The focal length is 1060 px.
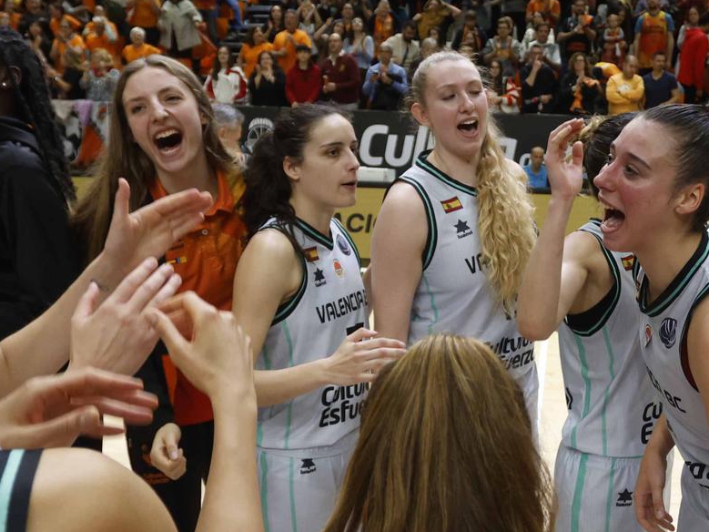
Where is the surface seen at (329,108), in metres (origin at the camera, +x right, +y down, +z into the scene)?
(-0.08, -0.55, 3.85)

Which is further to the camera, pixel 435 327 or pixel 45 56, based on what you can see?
pixel 45 56

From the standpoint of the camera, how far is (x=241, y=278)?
3.37m

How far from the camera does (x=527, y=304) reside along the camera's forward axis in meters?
3.23

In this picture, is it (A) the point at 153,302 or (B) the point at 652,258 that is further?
(B) the point at 652,258

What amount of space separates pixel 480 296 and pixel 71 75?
12536 mm

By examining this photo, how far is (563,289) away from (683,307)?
0.69m

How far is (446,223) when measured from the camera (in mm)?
3705

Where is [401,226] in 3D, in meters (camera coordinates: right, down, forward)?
(0.17, -0.13, 3.66)

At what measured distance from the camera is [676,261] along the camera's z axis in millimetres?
2728

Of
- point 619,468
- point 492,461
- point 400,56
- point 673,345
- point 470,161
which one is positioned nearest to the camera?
point 492,461

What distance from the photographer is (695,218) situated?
2743 mm

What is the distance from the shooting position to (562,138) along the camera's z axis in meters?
3.27

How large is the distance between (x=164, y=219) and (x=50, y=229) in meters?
1.19

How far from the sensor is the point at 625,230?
279 cm

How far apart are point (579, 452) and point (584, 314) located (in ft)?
1.47

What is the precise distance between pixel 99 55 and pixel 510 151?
614 centimetres

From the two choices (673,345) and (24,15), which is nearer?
(673,345)

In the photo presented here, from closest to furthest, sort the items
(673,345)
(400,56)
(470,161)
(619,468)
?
(673,345), (619,468), (470,161), (400,56)

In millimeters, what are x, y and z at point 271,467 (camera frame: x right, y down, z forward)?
(-265, 661, 3489)

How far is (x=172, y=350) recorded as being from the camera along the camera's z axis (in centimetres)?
153

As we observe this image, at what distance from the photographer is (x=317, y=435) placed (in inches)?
136

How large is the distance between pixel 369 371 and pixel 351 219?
8758 mm
